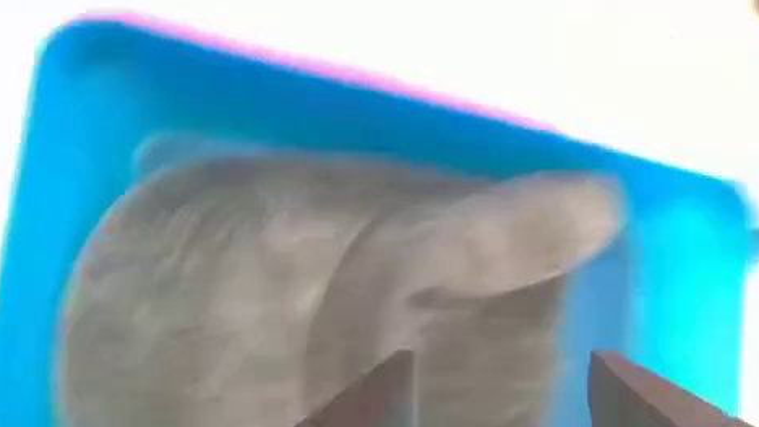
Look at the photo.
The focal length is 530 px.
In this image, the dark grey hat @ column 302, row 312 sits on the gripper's left.
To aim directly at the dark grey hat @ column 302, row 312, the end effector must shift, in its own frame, down.
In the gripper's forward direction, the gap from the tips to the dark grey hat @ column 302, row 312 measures 79 millimeters.
